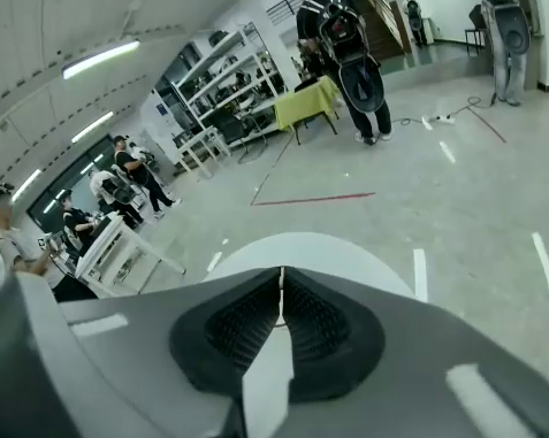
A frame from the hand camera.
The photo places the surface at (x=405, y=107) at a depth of 2.17 metres.
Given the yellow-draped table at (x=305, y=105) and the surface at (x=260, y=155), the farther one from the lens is the surface at (x=260, y=155).
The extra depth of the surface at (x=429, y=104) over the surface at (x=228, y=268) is 1.30 metres.
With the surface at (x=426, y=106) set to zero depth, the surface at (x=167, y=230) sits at 1.65 metres.
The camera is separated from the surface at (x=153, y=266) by 2.67 metres.
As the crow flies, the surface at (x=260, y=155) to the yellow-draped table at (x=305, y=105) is 1.64 metres.
